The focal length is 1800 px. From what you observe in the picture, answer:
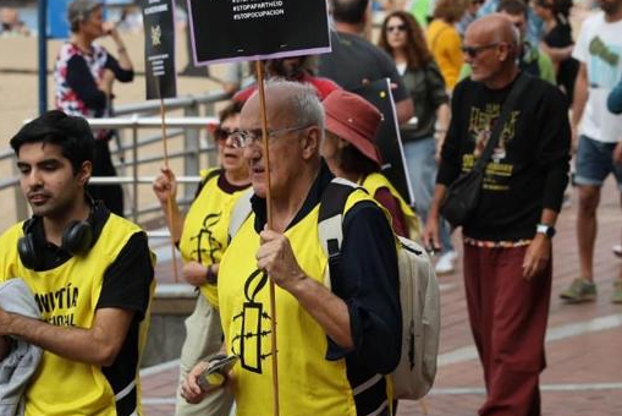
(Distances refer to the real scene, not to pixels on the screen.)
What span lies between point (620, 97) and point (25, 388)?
659cm

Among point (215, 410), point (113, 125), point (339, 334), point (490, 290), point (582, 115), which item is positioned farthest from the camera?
point (582, 115)

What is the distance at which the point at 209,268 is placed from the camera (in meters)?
6.60

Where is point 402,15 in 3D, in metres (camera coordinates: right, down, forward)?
(0.61, -1.29, 12.15)

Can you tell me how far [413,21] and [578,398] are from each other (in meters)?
3.43

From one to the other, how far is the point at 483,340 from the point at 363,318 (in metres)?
3.70

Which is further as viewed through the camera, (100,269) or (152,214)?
(152,214)

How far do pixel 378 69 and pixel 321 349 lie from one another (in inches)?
176

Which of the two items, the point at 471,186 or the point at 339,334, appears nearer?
the point at 339,334

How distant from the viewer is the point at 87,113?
41.7ft

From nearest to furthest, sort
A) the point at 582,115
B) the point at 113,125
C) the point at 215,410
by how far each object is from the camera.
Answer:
the point at 215,410 < the point at 113,125 < the point at 582,115

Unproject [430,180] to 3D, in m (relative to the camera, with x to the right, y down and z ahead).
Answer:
(0.84, -0.19, 12.75)

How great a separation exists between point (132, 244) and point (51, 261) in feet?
0.79

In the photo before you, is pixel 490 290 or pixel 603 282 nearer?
pixel 490 290

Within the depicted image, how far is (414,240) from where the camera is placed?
19.9 feet

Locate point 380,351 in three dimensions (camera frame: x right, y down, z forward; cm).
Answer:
(18, 37, 470)

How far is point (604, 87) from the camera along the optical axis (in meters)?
12.4

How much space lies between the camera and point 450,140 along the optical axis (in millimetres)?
8347

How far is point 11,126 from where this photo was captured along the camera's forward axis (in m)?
29.4

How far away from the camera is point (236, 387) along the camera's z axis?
4.95 metres

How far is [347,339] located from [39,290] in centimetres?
99

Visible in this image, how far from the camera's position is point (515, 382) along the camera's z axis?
7959 millimetres

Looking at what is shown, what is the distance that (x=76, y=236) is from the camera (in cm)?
504
